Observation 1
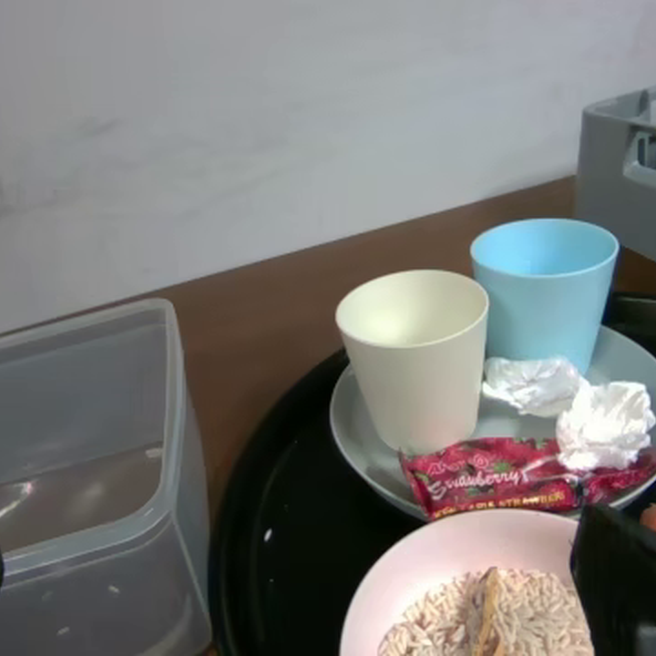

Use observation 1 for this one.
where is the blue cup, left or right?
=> right
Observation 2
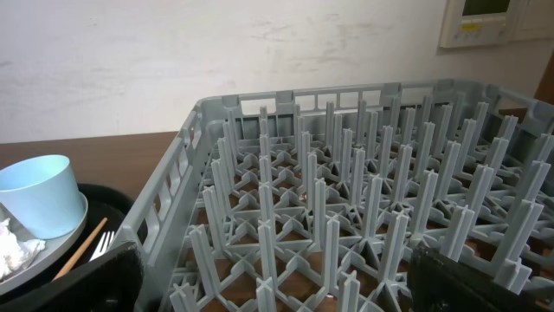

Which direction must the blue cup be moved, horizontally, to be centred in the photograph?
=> right
